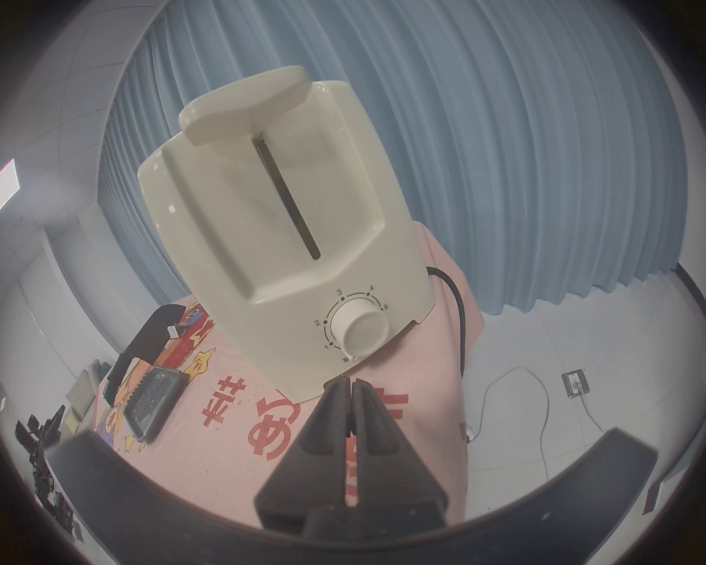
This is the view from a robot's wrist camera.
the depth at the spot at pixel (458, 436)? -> Approximately 7.3 centimeters.
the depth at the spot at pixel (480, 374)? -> Approximately 70.7 centimeters.
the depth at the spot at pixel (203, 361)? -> Approximately 19.8 centimeters.
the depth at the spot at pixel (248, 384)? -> Approximately 14.1 centimeters.
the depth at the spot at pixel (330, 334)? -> Approximately 9.9 centimeters.
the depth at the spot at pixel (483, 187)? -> Approximately 56.8 centimeters.
